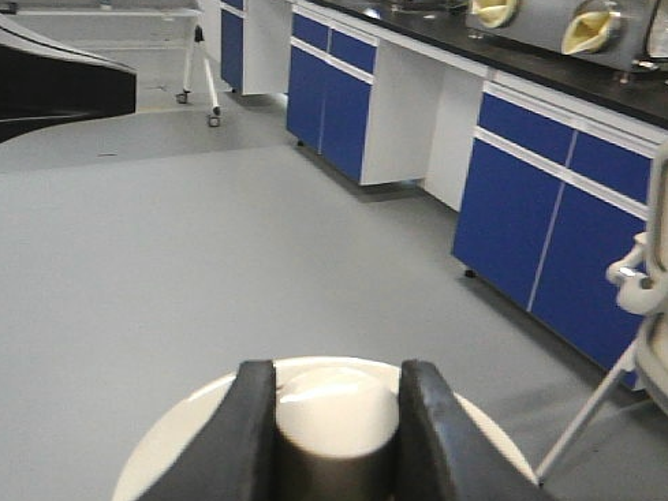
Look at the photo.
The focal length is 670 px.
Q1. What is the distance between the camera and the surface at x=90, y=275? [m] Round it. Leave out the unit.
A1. 2.14

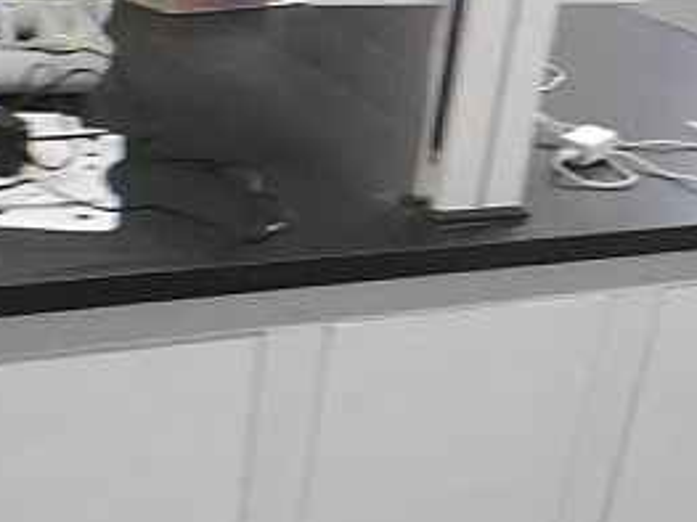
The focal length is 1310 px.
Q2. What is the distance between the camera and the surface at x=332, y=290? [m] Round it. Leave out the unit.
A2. 1.03

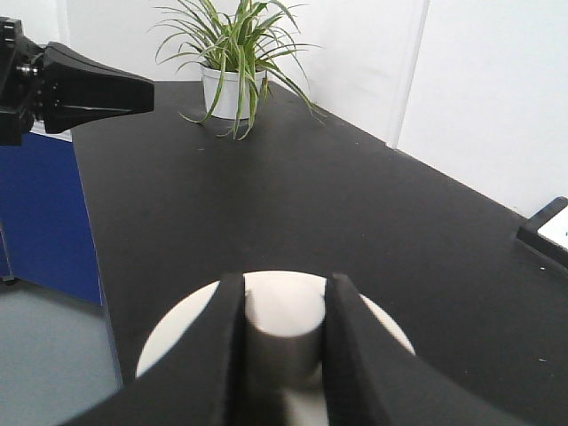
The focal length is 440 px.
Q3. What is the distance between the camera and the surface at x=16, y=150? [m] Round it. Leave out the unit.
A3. 1.27

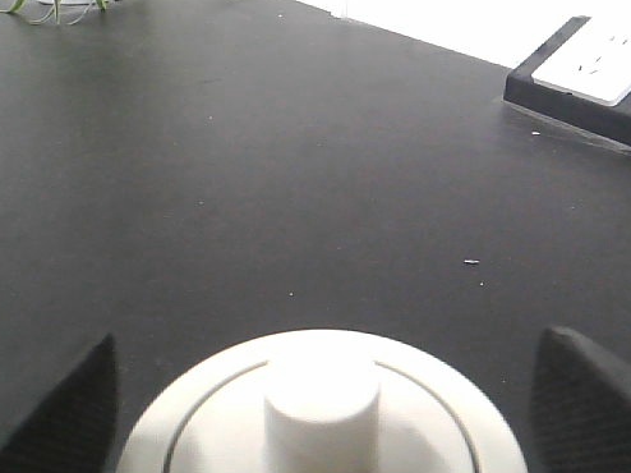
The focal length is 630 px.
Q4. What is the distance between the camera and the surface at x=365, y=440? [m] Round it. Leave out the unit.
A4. 0.12

